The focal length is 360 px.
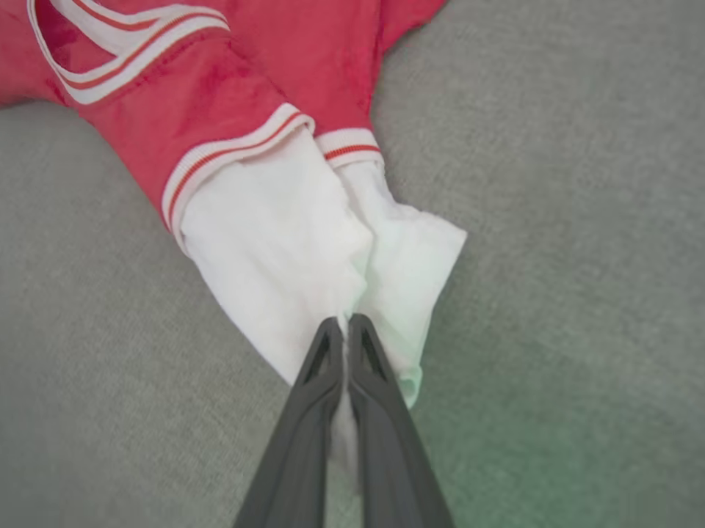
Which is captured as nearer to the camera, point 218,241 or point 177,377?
point 218,241

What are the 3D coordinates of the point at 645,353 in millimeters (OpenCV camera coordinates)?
(102, 31, 130)

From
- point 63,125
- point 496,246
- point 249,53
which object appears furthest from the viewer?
point 63,125

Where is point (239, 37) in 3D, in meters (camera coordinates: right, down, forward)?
(-0.060, -0.120, 0.189)

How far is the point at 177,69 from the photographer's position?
0.548ft

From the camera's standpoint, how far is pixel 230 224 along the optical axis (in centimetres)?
13.6

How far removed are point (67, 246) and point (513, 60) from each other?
0.861 feet

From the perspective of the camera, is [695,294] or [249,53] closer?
[695,294]

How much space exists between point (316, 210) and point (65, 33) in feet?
0.709

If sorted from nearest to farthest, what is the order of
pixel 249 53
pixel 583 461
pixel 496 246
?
pixel 583 461
pixel 496 246
pixel 249 53

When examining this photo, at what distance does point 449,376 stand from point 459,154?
0.097 meters

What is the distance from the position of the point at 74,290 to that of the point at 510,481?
0.226 meters

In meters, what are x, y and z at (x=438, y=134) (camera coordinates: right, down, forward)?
(0.040, -0.061, 0.174)

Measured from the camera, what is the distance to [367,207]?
0.438 ft

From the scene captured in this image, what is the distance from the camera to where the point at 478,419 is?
0.438 ft

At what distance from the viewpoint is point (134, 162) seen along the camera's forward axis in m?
0.167

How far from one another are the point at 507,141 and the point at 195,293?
16.1cm

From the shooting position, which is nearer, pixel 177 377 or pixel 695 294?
pixel 695 294

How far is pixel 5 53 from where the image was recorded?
229 mm

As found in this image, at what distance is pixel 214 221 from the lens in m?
0.138

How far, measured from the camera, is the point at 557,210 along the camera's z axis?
152 mm

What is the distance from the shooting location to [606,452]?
0.404ft

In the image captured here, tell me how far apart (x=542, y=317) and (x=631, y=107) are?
0.348 ft
